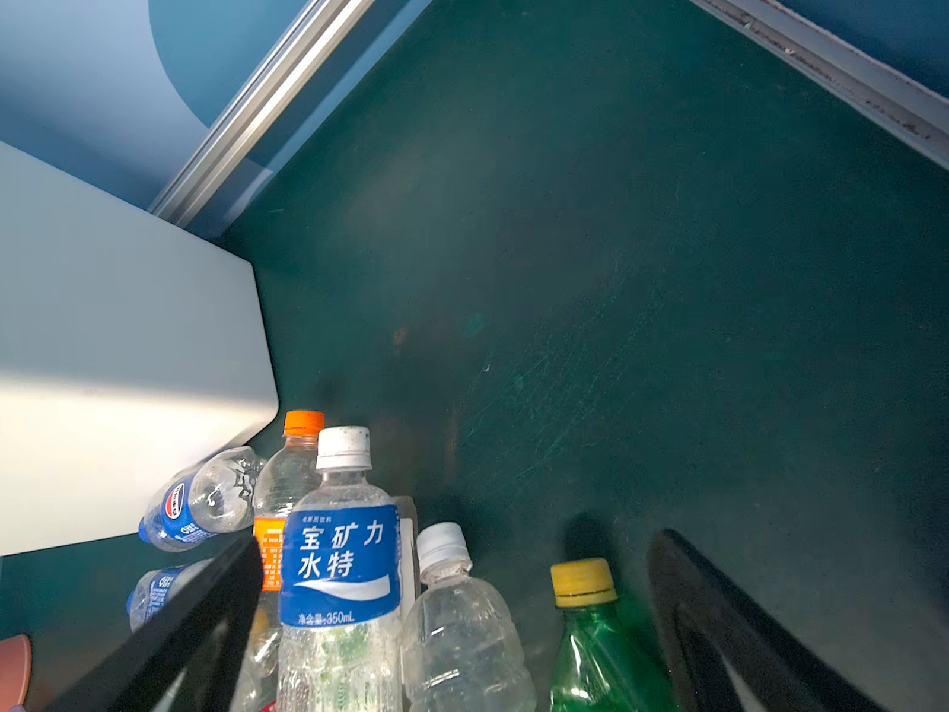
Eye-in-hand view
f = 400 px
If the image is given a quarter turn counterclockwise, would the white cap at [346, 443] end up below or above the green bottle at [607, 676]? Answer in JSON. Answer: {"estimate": "below"}
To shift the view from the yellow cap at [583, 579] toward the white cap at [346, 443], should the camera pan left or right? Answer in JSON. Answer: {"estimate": "left"}
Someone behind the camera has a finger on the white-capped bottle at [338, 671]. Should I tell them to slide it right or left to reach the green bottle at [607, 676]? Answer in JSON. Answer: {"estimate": "right"}
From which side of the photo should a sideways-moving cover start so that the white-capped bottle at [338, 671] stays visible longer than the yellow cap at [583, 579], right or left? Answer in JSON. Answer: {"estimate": "right"}
